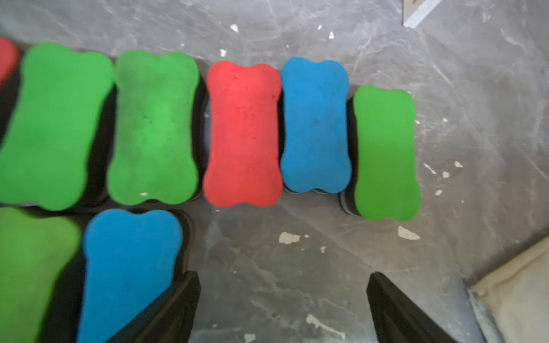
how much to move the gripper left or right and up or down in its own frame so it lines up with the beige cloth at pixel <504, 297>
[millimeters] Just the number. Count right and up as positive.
[148, -38]
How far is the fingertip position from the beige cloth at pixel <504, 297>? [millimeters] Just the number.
153
